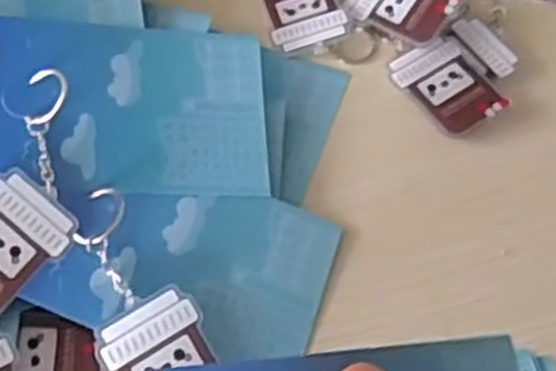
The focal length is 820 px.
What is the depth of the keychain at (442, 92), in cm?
38.7
